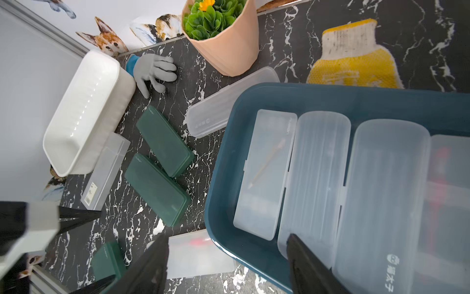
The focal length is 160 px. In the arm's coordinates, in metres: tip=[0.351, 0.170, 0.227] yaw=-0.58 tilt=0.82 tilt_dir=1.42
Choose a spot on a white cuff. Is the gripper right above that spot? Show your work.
White cuff: pixel (348, 42)
Where the gripper would land: (276, 214)
Offset right in the image ≈ 0.138 m
Offset up in the image ≈ 0.267 m
Image right, in the arm's axes = (cos(yaw), sin(yaw)) = (cos(-0.58), sin(-0.58)) = (0.836, -0.548)
Image up, in the arm's axes = (-sin(yaw), cos(yaw)) = (0.548, 0.836)
Move = offset right · image right + offset up · image up = 0.138 · (0.836, -0.548) + 0.267 · (0.548, 0.836) = (0.262, 0.148) m
Goal = tip + move = (0.351, 0.170) + (0.262, 0.148) = (0.613, 0.318) m
Length of the move = √(0.262² + 0.148²) = 0.301 m
Lined up (within 0.02 m)? 0.301 ≥ 0.02, so no
